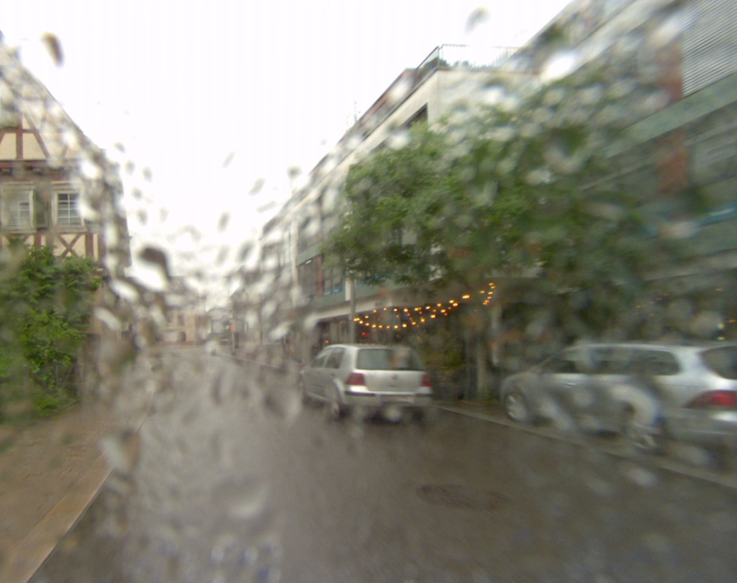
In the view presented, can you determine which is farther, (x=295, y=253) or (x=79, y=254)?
(x=295, y=253)

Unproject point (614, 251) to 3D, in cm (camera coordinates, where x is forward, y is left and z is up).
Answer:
(1087, -427, 66)

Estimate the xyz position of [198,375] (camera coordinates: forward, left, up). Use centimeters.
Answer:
(1991, 721, -350)

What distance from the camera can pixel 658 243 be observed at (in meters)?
14.1

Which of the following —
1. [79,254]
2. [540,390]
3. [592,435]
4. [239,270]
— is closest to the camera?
[592,435]

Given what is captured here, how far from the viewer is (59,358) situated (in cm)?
912

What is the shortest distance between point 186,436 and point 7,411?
3.35 metres

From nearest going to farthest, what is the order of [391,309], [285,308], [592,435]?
[592,435]
[391,309]
[285,308]

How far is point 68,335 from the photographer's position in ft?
33.1

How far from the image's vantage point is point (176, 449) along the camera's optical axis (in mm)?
6940

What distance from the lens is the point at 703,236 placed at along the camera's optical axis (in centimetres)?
1315

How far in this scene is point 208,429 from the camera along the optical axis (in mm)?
8685

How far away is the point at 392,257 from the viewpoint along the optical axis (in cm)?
1384

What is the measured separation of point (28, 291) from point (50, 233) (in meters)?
2.40

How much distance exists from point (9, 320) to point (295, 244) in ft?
66.2

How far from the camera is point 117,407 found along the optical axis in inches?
420

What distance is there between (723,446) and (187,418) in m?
8.17

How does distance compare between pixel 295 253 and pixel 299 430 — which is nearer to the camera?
pixel 299 430

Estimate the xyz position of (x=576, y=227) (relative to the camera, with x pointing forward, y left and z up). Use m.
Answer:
(11.19, -3.74, 1.16)

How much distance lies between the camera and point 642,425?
24.5 feet

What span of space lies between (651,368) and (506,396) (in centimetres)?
284

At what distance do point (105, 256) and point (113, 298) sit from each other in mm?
5823

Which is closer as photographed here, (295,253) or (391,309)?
(391,309)
